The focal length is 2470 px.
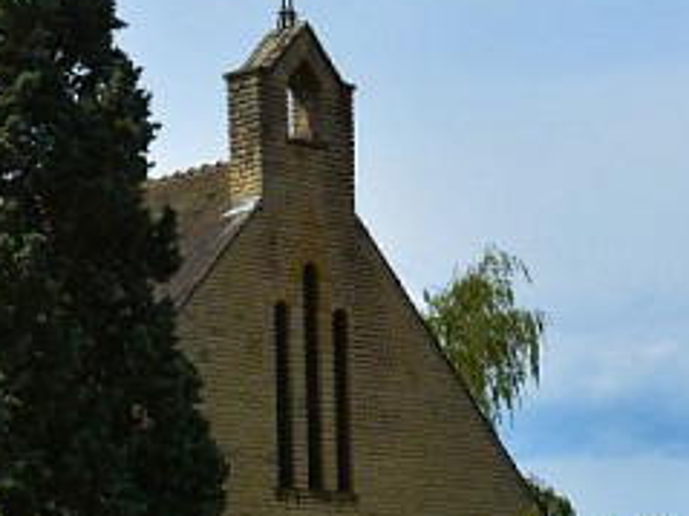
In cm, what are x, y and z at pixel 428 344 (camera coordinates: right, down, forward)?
(137, 143, 4091)

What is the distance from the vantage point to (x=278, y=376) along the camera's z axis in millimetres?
38420

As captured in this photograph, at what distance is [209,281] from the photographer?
122 ft

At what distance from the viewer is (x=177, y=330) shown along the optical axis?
36.2m

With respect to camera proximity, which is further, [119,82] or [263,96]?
[263,96]

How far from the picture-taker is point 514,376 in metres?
57.0

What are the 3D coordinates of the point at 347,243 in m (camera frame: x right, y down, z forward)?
(0.04, -0.23, 39.70)

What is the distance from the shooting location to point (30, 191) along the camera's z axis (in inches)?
1212

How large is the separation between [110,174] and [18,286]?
2.51 m

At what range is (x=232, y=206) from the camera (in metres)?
38.8

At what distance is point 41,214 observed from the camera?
3109cm

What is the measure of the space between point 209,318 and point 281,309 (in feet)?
5.83

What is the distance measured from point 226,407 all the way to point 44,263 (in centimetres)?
782

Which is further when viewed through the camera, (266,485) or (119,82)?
(266,485)

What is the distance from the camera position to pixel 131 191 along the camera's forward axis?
31544 millimetres

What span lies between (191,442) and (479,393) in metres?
25.5

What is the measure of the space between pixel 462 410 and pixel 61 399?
12.8 m

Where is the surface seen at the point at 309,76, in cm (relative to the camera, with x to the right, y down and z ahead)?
(-56, -291, 3973)

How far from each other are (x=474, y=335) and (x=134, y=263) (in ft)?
84.1

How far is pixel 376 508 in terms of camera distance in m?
39.4
